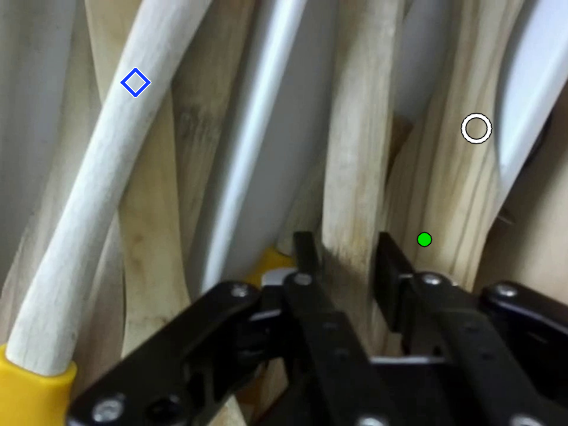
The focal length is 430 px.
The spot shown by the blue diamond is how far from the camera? 0.125 m
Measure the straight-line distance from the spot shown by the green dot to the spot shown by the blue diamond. 0.118 m
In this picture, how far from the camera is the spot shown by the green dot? 0.170 m
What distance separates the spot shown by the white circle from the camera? 0.160 m
